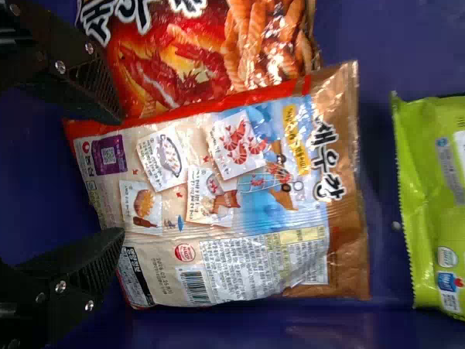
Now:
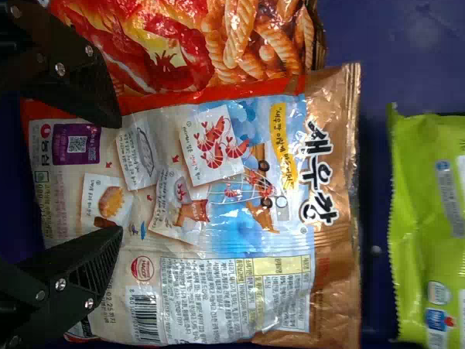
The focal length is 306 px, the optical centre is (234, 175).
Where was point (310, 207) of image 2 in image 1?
[322, 187]
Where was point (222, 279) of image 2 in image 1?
[255, 251]
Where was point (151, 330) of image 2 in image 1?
[202, 295]
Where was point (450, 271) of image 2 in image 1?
[456, 236]
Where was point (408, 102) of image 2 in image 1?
[416, 88]
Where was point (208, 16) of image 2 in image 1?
[225, 42]
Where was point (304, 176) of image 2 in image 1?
[315, 163]
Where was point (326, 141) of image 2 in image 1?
[331, 132]
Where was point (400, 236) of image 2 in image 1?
[411, 209]
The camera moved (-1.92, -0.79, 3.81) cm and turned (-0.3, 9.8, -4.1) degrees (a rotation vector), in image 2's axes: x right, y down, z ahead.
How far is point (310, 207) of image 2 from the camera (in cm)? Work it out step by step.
Same point in image 1: (322, 187)
Lens distortion: small
Without the rotation = (322, 187) rotated by (0.3, -9.8, 4.1) degrees = (267, 189)
Parallax in x = 267 - 310 = -43 px
Pixels from centre = 267 - 234 = 33 px
Depth = (focal length × move right - pixels from centre × move ahead) / parallax = (306 × (-1.92) - 33 × 3.81) / (-43) = (-587.52 - 125.73) / (-43) = -713.25 / (-43) = 16.6 cm
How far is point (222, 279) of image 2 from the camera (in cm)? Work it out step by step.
Same point in image 1: (255, 251)
Lens distortion: small
Without the rotation = (255, 251) rotated by (0.3, -9.8, 4.1) degrees = (197, 249)
Parallax in y = 249 - 279 = -30 px
Pixels from centre = 249 - 175 = 74 px
Depth = (focal length × move down - pixels from centre × move ahead) / parallax = (306 × (-0.79) - 74 × 3.81) / (-30) = (-241.74 - 281.94) / (-30) = -523.68 / (-30) = 17.5 cm
